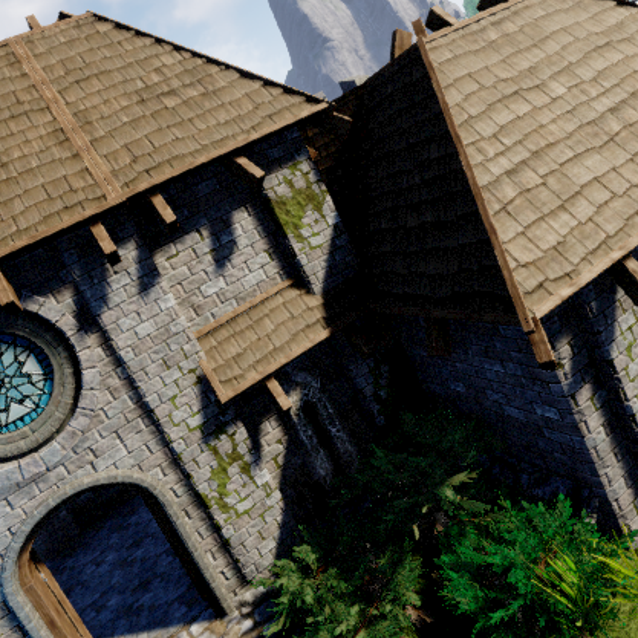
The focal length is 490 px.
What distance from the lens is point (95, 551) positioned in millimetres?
10608

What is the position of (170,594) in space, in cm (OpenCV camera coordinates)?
(-250, 453, 832)

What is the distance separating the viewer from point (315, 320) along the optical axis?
7460 mm

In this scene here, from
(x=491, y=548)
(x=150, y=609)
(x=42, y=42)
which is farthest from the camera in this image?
(x=150, y=609)

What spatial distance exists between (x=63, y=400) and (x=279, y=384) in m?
3.07

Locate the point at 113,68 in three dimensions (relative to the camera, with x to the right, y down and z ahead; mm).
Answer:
(-3159, -3866, 6981)

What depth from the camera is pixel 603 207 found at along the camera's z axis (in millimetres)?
5800

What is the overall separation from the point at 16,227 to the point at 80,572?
7805 mm

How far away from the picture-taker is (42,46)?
699 centimetres

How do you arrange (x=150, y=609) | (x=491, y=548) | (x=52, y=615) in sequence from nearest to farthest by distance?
(x=491, y=548)
(x=52, y=615)
(x=150, y=609)

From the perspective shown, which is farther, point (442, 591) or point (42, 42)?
point (42, 42)

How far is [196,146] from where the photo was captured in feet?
21.3

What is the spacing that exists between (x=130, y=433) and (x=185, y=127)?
4356mm

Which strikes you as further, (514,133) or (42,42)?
(42,42)

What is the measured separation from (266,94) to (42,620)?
7835 millimetres

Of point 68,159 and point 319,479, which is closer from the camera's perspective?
point 68,159

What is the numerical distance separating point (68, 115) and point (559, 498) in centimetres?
809

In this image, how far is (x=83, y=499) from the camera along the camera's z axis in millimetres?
11631

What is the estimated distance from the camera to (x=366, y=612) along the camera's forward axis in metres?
6.35

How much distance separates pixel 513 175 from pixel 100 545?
10.9 metres

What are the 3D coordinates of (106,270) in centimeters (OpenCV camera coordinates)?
(-286, -67, 628)

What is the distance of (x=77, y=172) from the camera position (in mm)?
6118

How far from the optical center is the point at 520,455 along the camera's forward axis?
7.42 meters
